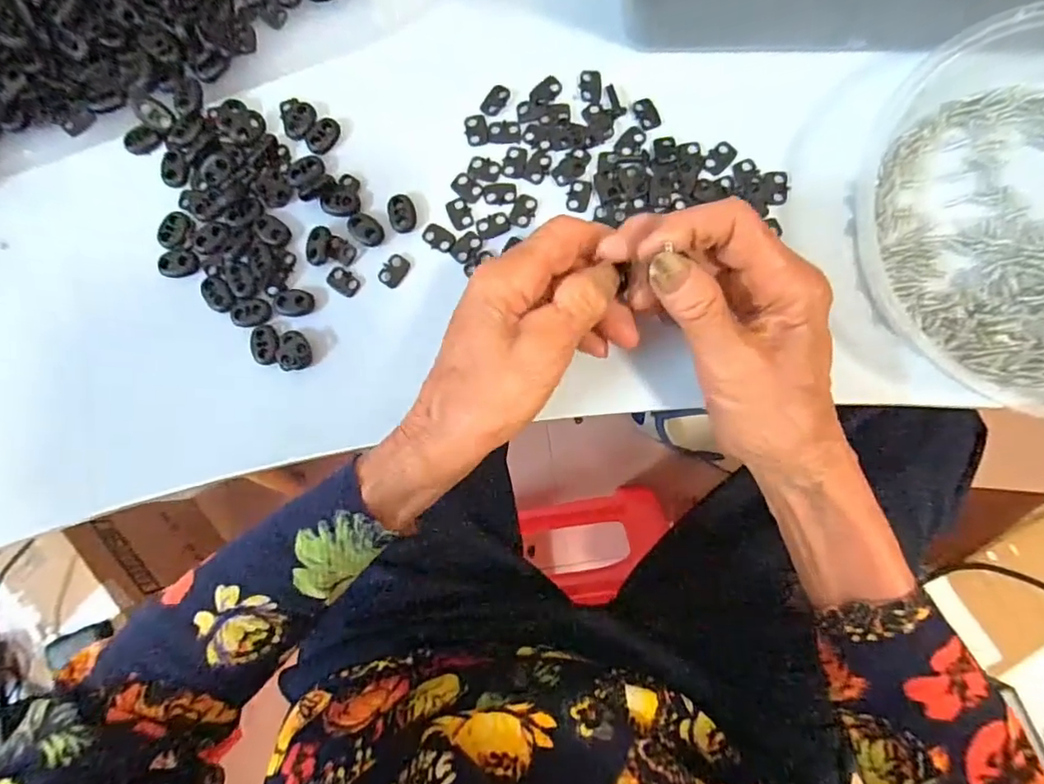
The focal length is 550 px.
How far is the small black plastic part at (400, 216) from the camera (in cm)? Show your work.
Endpoints: (402, 194), (402, 233)
True size ~ 2.2 cm
Size in pixels = 233 - 194 = 39 px
Depth = focal length * true size / size in pixels = 550 * 2.2 / 39 = 31.0 cm
